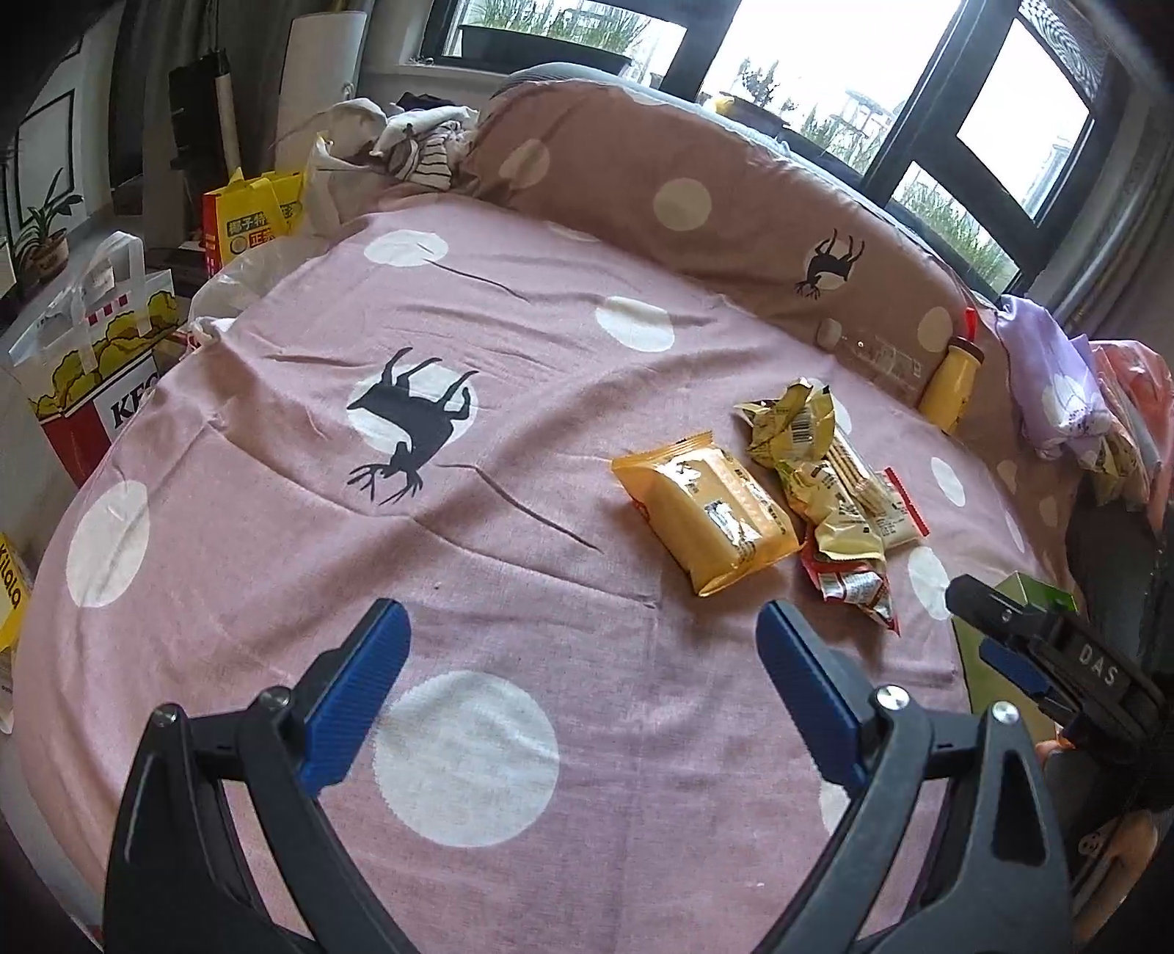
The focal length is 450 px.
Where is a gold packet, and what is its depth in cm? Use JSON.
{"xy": [719, 525], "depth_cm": 20.8}
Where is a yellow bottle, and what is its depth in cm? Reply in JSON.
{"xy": [943, 402], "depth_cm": 47.1}
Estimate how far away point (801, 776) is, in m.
0.16
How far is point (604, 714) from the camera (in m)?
0.16
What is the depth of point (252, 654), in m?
0.12
